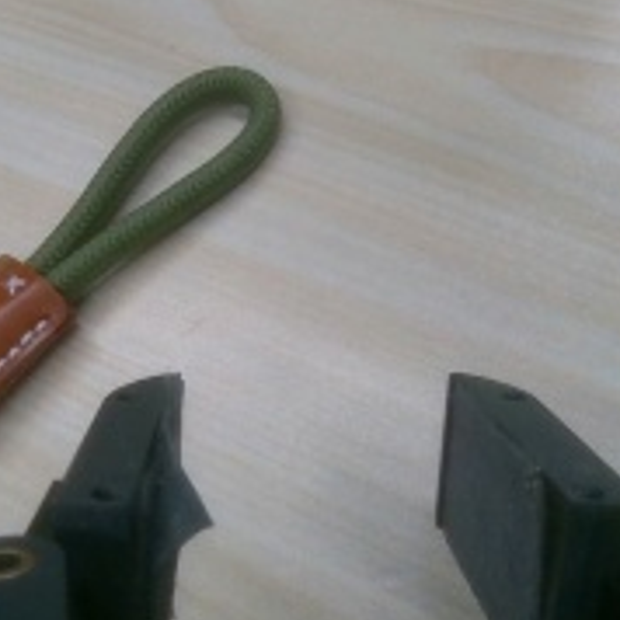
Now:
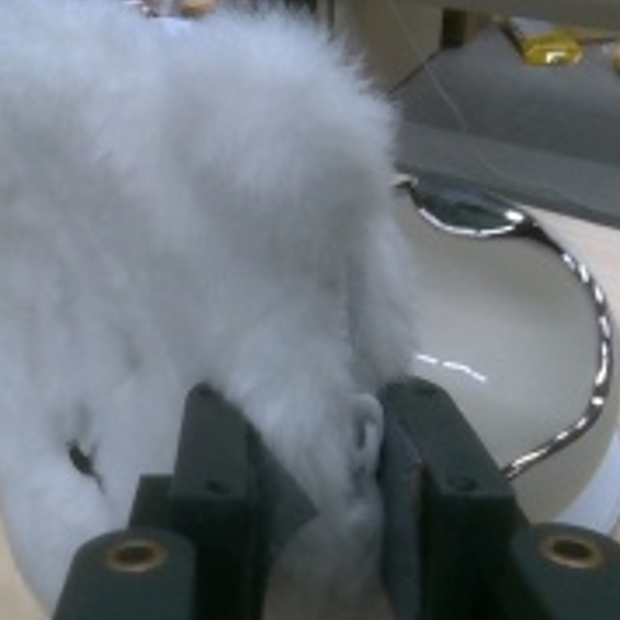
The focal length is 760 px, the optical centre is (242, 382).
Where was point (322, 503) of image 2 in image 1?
moved
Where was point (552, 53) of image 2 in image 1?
out of view
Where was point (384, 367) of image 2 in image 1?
moved
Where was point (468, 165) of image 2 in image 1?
out of view
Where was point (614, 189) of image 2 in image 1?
out of view
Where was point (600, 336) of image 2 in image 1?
out of view
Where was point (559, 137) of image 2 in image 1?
out of view
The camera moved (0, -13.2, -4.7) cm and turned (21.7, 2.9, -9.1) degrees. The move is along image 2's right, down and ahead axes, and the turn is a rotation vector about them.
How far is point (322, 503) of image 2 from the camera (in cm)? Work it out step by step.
Same point in image 1: it moved, so can't triangulate
Estimated depth ≈ 9.2 cm
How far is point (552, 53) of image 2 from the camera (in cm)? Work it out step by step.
Same point in image 1: out of view, so can't triangulate
Estimated depth ≈ 199.4 cm
